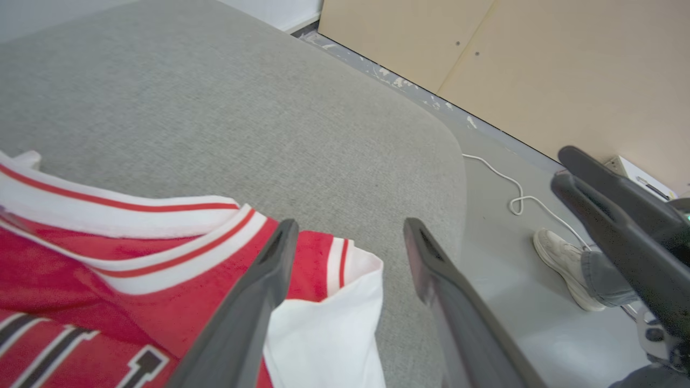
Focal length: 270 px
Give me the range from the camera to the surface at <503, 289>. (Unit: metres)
Depth: 0.636 m.
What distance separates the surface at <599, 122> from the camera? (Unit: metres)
Close to 0.878 m.
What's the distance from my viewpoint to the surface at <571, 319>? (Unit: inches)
Around 25.2 in.
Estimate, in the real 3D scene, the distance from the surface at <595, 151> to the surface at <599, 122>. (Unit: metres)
0.126 m or so.
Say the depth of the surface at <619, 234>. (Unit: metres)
It's about 0.100 m away.
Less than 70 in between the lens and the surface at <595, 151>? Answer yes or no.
Yes.
